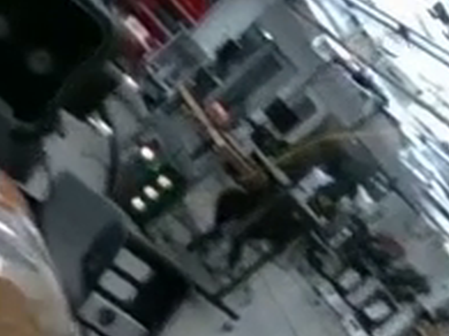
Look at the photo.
Question: Tell me if the spot at (15, 79) is farther away than the spot at (356, 134).
Answer: No.

Question: Tell me if the spot at (356, 162) is farther away than the spot at (8, 327).
Answer: Yes.

Question: Using depth, how far is the spot at (356, 162) from the spot at (15, 79)? Use feet.
Answer: 16.6

Question: Work out how far the spot at (231, 302) is from the camera's viewpoint. Use feet.
Answer: 17.8

Question: camera to the spot at (376, 129) distance pls
Use feet.
Answer: 17.4

Question: What depth does the camera see the spot at (242, 277) at? Use feet.
Answer: 17.8

Question: Quick check: how far is the spot at (376, 129) from the spot at (8, 327)? Use feet.
Answer: 17.3

